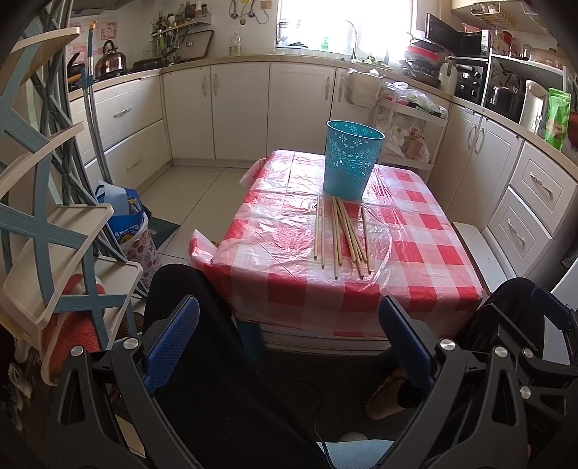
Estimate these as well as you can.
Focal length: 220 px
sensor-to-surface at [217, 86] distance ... 108cm
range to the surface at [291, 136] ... 127cm
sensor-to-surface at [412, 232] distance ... 42cm
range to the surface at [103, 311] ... 29cm
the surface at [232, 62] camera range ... 98cm
